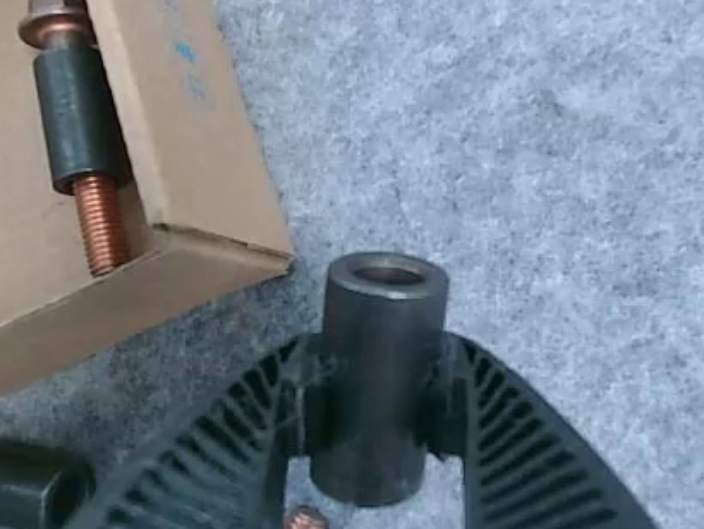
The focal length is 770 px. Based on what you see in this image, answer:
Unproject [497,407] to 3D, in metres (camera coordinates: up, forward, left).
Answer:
(-0.020, 0.109, -0.020)

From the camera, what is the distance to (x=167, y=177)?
14.2 centimetres

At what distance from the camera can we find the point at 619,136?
163 mm

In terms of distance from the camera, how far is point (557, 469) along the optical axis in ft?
0.309

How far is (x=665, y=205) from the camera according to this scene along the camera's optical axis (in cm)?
15.8

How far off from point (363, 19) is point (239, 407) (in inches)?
4.44

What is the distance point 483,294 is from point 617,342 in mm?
30

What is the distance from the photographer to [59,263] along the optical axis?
0.208 m

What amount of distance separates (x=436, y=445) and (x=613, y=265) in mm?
65

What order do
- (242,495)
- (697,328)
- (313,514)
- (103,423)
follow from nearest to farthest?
(242,495) < (697,328) < (313,514) < (103,423)

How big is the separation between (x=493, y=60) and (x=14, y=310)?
13.8 cm

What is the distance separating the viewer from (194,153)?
155mm

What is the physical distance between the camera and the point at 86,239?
19.4 centimetres

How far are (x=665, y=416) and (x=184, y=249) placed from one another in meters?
0.100

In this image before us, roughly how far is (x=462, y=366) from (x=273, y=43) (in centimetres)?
11.1

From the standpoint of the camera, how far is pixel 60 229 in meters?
0.209

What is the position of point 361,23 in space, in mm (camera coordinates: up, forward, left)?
(59, 187, -2)

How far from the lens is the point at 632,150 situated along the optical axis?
0.529ft

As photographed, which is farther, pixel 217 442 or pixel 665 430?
pixel 665 430

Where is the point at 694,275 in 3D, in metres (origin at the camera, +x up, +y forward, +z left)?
(-0.002, 0.155, -0.070)

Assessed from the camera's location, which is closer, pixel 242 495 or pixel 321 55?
pixel 242 495

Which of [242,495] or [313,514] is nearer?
[242,495]

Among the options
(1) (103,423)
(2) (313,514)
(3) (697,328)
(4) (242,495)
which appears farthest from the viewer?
(1) (103,423)
